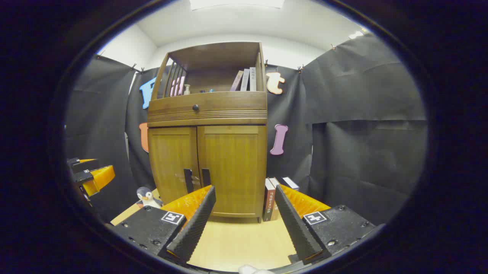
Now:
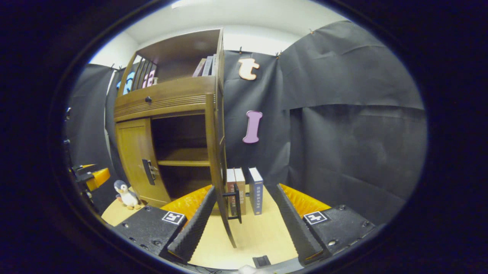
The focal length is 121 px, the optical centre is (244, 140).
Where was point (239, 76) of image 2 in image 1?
[268, 90]
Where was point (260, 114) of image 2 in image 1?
[286, 127]
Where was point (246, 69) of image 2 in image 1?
[273, 83]
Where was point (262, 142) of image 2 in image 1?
[286, 154]
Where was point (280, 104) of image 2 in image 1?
[303, 118]
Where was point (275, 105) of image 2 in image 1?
[298, 119]
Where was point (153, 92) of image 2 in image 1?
[199, 101]
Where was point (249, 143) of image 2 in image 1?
[275, 155]
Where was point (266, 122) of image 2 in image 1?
[290, 135]
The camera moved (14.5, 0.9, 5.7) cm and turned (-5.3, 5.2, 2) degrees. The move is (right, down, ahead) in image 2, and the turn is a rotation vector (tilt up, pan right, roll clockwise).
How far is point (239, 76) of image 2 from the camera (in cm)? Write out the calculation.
In image 1: (268, 90)
Lens distortion: too large to triangulate
Estimated depth ≈ 92.9 cm
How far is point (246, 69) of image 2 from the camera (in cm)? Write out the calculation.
In image 1: (273, 83)
Lens distortion: too large to triangulate
Estimated depth ≈ 92.9 cm
